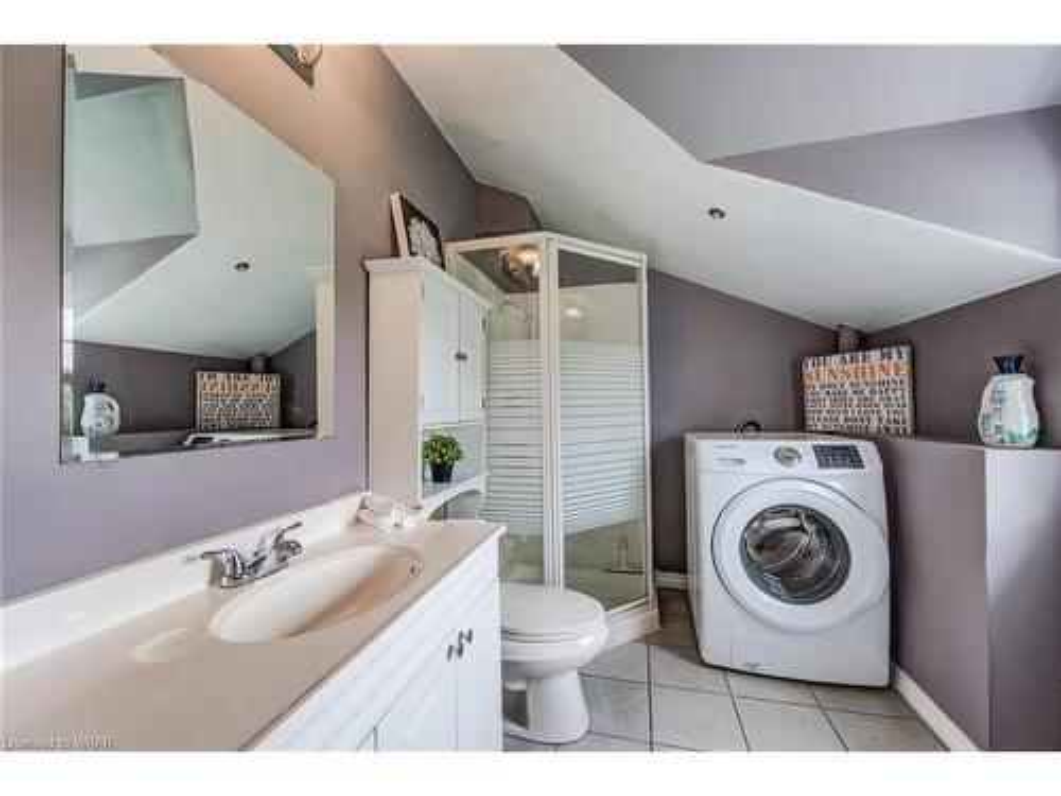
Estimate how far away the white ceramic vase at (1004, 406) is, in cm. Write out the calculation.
Opposite edges: (1008, 353), (1008, 447)
Physical span ≈ 29.9 cm
Span in the image = 447 - 353 = 94 px
Focal length ≈ 450 px
Distance = focal length · physical span / span in the image = 450 · 29.9 / 94 = 143.1 cm
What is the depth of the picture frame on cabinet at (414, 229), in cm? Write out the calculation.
Opposite edges: (391, 193), (442, 268)
Physical span ≈ 35.4 cm
Span in the image = √((442 - 391)² + (268 - 193)²) = 91 px
Distance = focal length · physical span / span in the image = 450 · 35.4 / 91 = 175.1 cm
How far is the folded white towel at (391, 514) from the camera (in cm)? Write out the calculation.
Opposite edges: (360, 501), (417, 523)
Physical span ≈ 19.3 cm
Span in the image = √((417 - 360)² + (523 - 501)²) = 61 px
Distance = focal length · physical span / span in the image = 450 · 19.3 / 61 = 142.4 cm
